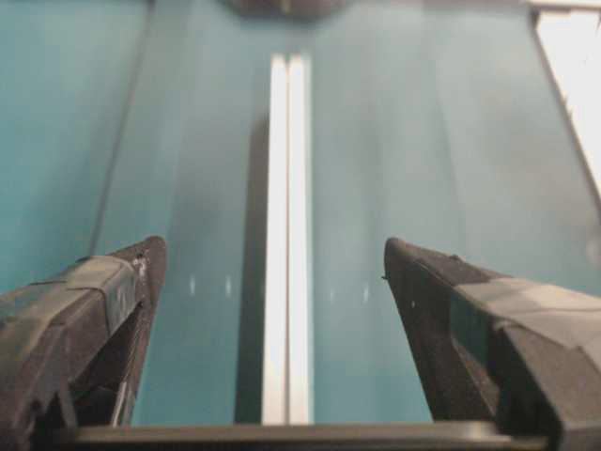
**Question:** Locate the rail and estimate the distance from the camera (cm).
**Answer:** <286, 236>, 48.8 centimetres

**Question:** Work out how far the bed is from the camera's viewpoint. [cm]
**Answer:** Bed not found

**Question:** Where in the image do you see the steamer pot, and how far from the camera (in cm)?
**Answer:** Steamer pot not found

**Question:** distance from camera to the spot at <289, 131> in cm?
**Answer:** Approx. 54.8 centimetres

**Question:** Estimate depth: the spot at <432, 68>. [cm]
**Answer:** Approx. 64.2 centimetres

